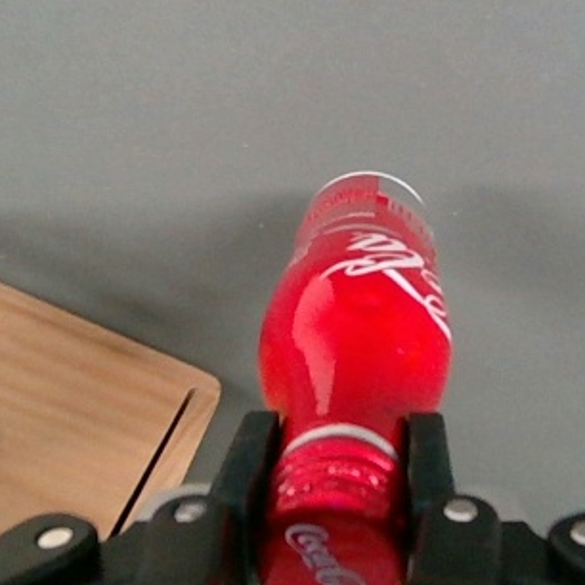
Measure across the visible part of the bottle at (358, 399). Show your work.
Real size ≈ 4.1 cm
Endpoints: (266, 399), (440, 399)
Size in the image = 440 - 266 = 174 px
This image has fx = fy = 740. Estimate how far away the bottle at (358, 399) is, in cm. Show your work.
Distance = focal length * real size / size in the image = 740 * 4.1 / 174 = 17.4 cm
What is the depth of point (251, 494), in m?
0.123
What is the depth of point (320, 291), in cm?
18.5
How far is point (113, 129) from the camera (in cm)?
39.2
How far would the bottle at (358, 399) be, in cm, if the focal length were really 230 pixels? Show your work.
Distance = focal length * real size / size in the image = 230 * 4.1 / 174 = 5.4 cm
